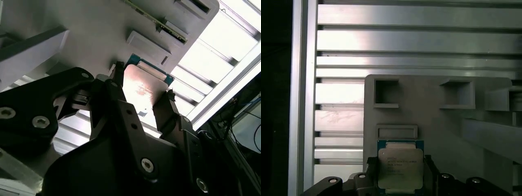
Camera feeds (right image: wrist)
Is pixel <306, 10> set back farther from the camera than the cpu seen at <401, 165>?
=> yes
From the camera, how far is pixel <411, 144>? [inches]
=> About 6.4 in from the camera.
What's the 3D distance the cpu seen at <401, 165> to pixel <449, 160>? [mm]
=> My estimate is 114 mm.
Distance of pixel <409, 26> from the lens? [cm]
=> Close to 24.5 cm.
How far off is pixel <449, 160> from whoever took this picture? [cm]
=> Roughly 23.2 cm from the viewpoint.
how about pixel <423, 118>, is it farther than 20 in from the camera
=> no
